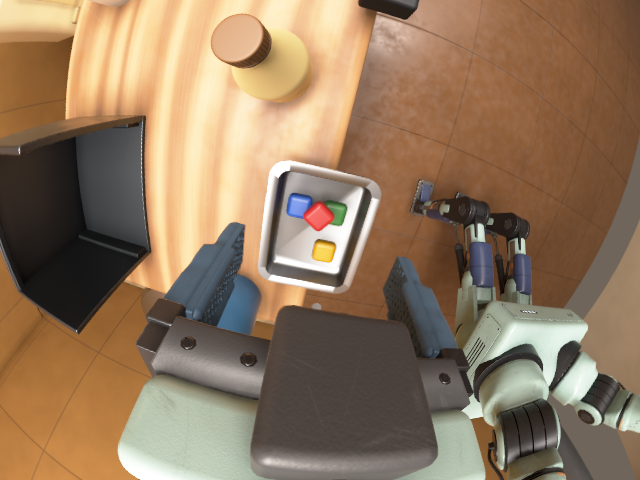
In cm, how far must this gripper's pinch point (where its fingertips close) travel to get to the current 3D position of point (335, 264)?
13.4

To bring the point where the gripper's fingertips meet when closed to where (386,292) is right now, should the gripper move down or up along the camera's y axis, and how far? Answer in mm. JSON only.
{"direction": "down", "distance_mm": 22}

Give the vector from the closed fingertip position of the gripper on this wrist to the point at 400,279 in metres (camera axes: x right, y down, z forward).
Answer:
(0.048, 0.011, -0.016)

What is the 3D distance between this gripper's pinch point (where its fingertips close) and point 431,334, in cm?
8.3

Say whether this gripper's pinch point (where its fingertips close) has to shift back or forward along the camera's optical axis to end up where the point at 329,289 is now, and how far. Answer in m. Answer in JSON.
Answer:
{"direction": "forward", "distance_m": 0.118}

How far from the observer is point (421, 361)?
72 millimetres

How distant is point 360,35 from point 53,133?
0.271 meters

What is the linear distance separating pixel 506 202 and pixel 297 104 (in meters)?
1.265

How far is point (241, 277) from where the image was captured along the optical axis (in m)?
0.297

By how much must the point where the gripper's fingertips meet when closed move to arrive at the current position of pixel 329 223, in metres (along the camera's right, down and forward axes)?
(0.010, -0.027, 0.080)

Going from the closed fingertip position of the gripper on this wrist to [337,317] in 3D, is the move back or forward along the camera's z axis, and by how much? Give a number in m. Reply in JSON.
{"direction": "back", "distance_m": 0.104}

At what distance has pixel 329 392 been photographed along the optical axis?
0.037 metres

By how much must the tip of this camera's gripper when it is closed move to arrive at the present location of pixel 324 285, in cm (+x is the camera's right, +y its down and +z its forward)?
(0.6, 3.8, 11.6)

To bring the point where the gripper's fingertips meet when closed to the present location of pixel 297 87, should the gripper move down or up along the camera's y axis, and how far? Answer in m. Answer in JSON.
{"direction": "up", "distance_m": 0.119}

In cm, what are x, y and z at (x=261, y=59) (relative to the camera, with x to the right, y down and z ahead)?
(-2.9, -8.9, 10.2)

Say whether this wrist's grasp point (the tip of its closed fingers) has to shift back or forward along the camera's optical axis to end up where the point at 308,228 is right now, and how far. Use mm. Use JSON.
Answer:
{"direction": "forward", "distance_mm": 111}

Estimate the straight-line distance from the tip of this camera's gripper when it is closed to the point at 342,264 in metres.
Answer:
0.134

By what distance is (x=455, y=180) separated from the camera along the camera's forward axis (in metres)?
1.003

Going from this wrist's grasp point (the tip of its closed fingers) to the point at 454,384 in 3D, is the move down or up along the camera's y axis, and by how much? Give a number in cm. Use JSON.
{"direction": "down", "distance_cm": 3.5}

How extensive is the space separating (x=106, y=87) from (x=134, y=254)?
0.711 feet
